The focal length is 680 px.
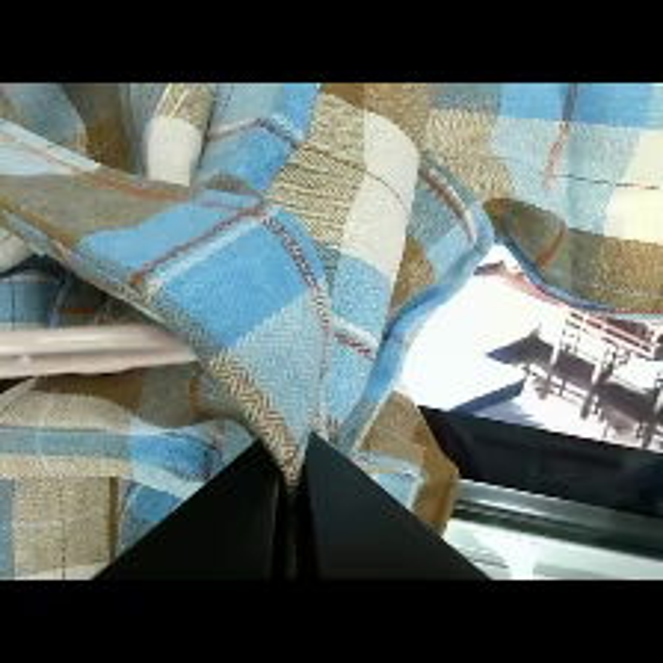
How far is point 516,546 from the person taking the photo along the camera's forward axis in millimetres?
362

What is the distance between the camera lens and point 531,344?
333mm

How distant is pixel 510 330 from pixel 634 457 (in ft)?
0.30

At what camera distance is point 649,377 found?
33.0cm

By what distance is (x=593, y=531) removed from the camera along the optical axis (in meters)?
0.35

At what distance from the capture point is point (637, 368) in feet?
1.08

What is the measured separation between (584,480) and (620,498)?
20 millimetres

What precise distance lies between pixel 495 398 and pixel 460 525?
7.3 cm

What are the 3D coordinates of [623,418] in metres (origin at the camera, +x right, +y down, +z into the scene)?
(0.166, 0.025, 0.337)

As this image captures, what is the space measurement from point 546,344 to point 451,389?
1.97 inches

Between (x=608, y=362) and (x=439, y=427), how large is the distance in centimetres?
8.7

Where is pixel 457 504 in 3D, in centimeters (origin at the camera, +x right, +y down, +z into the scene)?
(9.0, 7.3, 36.1)

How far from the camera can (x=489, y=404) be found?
0.34 meters

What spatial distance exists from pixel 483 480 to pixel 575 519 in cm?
5.1

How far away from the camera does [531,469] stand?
0.35 m

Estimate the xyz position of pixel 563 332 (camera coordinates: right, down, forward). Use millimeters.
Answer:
(134, -17, 329)

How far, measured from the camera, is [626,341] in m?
0.33

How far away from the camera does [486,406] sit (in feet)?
1.13
